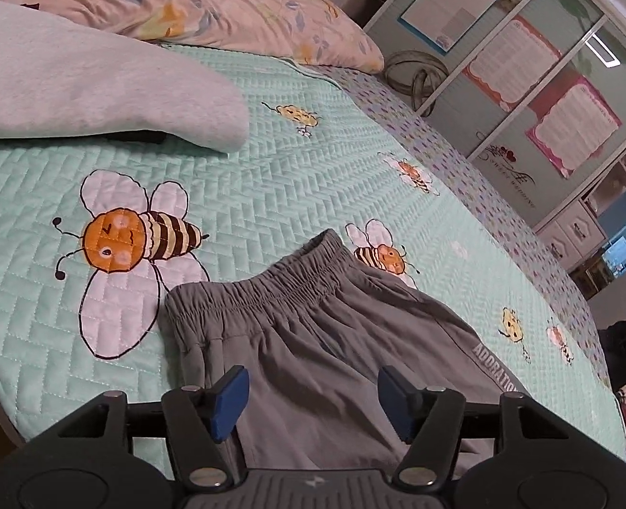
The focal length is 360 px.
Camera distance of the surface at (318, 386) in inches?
The camera is 9.6in from the surface at (318, 386).

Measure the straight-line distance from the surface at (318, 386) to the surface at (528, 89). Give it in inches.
About 96.6in apart.

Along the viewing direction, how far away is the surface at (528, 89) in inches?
Roughly 73.1in.

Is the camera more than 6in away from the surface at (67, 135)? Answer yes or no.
yes

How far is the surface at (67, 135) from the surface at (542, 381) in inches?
That's roughly 31.8in.

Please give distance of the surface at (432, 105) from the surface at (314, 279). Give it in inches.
I get 91.2in.

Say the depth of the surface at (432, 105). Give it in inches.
87.2in, roughly.

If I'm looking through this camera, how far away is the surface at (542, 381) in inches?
21.5in or so.

